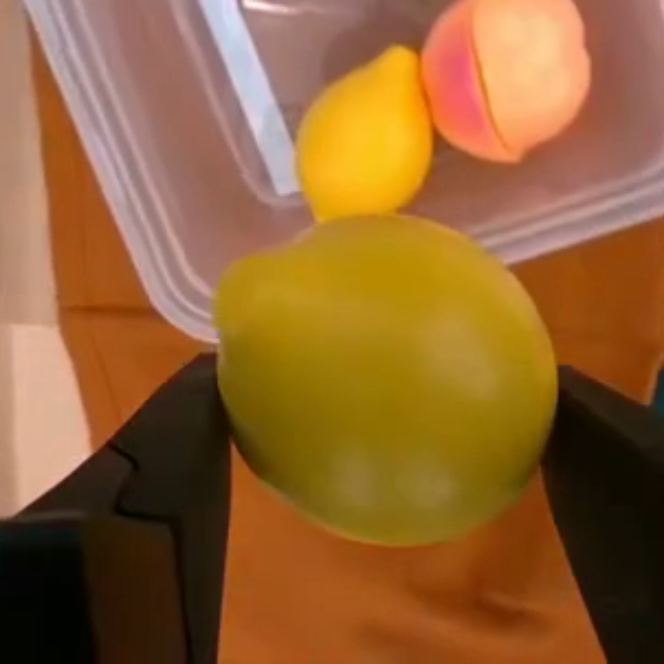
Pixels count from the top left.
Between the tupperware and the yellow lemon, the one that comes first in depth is the yellow lemon.
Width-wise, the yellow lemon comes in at 1.7 in.
